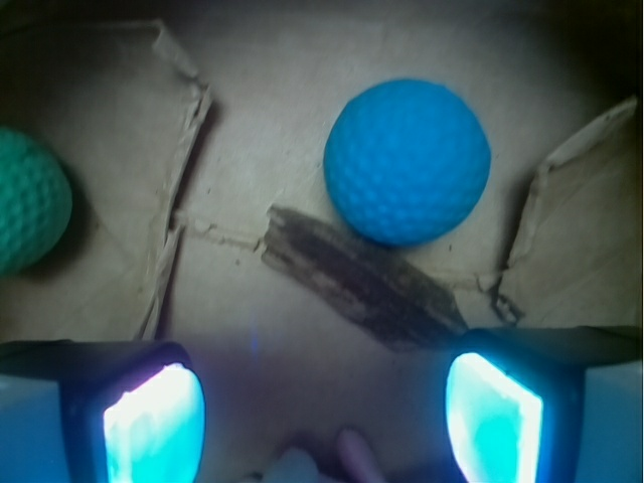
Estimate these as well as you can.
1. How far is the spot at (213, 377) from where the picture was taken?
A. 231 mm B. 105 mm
B.
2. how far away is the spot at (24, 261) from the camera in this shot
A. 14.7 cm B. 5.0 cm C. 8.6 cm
C.
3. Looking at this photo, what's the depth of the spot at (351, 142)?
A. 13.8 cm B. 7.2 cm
B.
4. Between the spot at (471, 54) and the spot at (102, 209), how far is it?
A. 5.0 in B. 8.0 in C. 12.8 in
A.
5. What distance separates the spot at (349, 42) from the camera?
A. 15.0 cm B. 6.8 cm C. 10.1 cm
C.
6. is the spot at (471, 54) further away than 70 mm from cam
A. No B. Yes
B.
